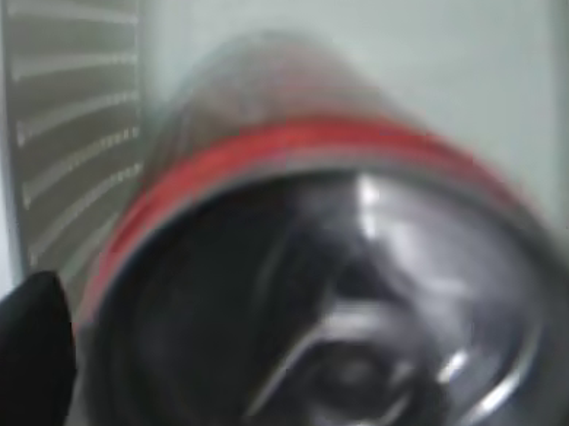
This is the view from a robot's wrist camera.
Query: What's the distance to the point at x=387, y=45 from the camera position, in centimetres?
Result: 20.2
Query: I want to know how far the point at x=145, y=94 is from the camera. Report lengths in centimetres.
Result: 20.3
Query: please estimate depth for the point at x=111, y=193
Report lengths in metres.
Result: 0.192
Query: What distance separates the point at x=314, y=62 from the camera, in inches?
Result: 8.0
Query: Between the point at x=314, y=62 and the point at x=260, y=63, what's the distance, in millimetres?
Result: 15
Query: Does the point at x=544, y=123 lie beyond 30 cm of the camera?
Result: no
